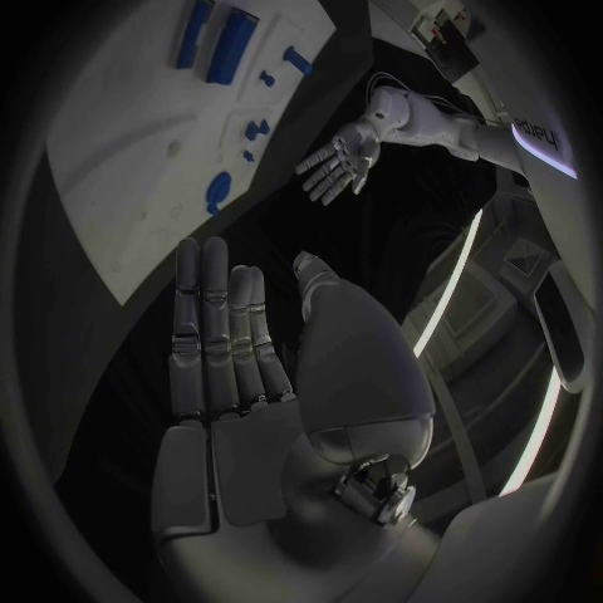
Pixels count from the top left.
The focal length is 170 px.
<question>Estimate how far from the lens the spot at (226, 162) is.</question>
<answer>22.9 cm</answer>
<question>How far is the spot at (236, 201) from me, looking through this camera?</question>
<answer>39.8 cm</answer>
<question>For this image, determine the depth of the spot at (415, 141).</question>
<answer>27.2 cm</answer>
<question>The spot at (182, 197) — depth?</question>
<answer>18.9 cm</answer>
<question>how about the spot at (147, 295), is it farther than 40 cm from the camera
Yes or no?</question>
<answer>no</answer>
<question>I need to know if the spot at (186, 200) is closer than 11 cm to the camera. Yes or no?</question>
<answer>no</answer>
